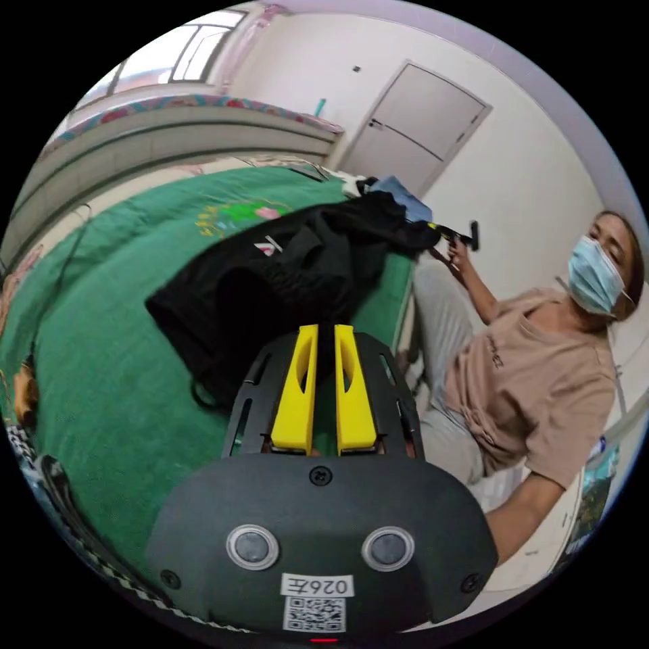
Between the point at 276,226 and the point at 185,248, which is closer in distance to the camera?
the point at 185,248

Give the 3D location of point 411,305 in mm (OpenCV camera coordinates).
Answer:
(243, -73, 522)

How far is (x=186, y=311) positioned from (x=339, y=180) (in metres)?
1.118

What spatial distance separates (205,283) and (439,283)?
0.607 m

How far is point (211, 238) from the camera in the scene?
334 mm

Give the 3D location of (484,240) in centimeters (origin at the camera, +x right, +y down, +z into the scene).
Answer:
(201.3, -116.3, 178.9)

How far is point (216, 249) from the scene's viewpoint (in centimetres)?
31.3

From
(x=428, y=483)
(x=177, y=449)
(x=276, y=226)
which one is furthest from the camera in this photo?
(x=276, y=226)

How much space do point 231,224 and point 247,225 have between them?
0.132 ft

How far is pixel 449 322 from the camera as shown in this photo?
50.9 centimetres

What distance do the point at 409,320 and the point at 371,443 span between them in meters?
0.472

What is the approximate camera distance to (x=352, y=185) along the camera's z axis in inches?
31.24

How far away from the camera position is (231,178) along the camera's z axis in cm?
47.0

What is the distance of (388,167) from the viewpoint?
5.929 feet

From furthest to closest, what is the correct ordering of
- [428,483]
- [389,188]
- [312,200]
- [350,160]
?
[350,160] > [389,188] > [312,200] > [428,483]

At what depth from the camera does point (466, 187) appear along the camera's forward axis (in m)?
1.526

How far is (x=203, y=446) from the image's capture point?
16.7 centimetres

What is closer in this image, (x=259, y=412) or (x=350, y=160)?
(x=259, y=412)

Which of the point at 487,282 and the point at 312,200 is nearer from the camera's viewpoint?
the point at 312,200

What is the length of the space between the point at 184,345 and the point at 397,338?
39.0 centimetres

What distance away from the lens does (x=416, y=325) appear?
53.6 cm

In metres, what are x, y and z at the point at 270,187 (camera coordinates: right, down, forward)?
(-0.205, -0.510, 0.549)

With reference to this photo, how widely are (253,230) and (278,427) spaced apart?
0.444 m
